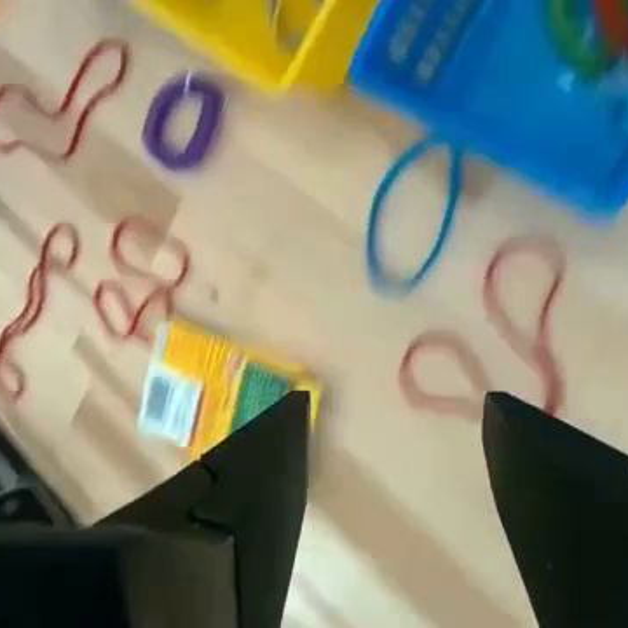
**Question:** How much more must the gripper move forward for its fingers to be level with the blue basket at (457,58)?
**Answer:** ~7.1 inches.

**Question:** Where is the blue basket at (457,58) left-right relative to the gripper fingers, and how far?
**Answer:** 1.6 inches right.

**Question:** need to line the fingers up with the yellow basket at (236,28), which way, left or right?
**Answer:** Left.

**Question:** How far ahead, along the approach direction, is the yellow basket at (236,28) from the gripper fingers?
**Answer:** ~9.1 inches.

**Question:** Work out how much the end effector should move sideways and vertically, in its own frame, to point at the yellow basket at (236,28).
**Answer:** 2.7 inches left, 3.7 inches up.

